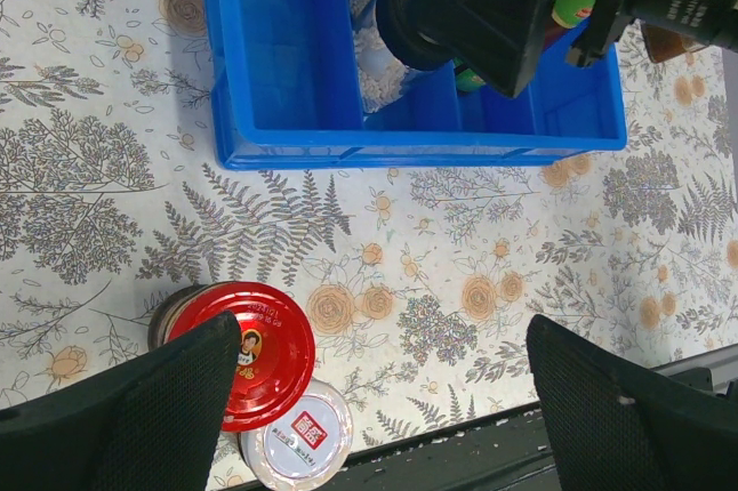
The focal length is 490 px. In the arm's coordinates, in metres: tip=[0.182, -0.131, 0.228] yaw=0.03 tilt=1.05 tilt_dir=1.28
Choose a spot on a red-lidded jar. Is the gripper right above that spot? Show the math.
Red-lidded jar: pixel (277, 356)
Going straight down, the gripper lands at: (292, 315)
Offset right in the picture ≈ -0.008 m
Offset up in the picture ≈ -0.018 m
Picture right, in the arm's axes = (cos(yaw), sin(yaw)) = (cos(0.03), sin(0.03)) = (1.000, 0.030)
Picture up, in the arm's axes = (-sin(yaw), cos(yaw)) = (-0.030, 1.000)
Move = offset right × picture right + offset up × picture up = -0.008 × (1.000, 0.030) + (-0.018) × (-0.030, 1.000) = (-0.007, -0.018) m
Goal = tip + move = (0.182, -0.131) + (-0.007, -0.018) = (0.175, -0.149) m
Length of the move = √((-0.007)² + (-0.018)²) = 0.019 m
Lined up (within 0.02 m)? 0.019 < 0.02, so yes
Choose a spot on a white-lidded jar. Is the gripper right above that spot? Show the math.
White-lidded jar: pixel (297, 449)
Going straight down, the gripper lands at: (292, 315)
Offset right in the picture ≈ 0.017 m
Offset up in the picture ≈ -0.073 m
Picture right, in the arm's axes = (cos(yaw), sin(yaw)) = (cos(0.03), sin(0.03)) = (1.000, 0.030)
Picture up, in the arm's axes = (-sin(yaw), cos(yaw)) = (-0.030, 1.000)
Move = offset right × picture right + offset up × picture up = 0.017 × (1.000, 0.030) + (-0.073) × (-0.030, 1.000) = (0.019, -0.072) m
Goal = tip + move = (0.182, -0.131) + (0.019, -0.072) = (0.201, -0.203) m
Length of the move = √(0.019² + (-0.072)²) = 0.074 m
Lined up (within 0.02 m)? 0.074 ≥ 0.02, so no
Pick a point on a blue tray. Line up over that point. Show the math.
Blue tray: pixel (287, 105)
Going straight down, the gripper lands at: (292, 315)
Offset right in the picture ≈ 0.034 m
Offset up in the picture ≈ 0.155 m
Picture right, in the arm's axes = (cos(yaw), sin(yaw)) = (cos(0.03), sin(0.03)) = (1.000, 0.030)
Picture up, in the arm's axes = (-sin(yaw), cos(yaw)) = (-0.030, 1.000)
Move = offset right × picture right + offset up × picture up = 0.034 × (1.000, 0.030) + 0.155 × (-0.030, 1.000) = (0.029, 0.156) m
Goal = tip + move = (0.182, -0.131) + (0.029, 0.156) = (0.211, 0.025) m
Length of the move = √(0.029² + 0.156²) = 0.159 m
Lined up already (within 0.02 m)? 0.159 ≥ 0.02, so no
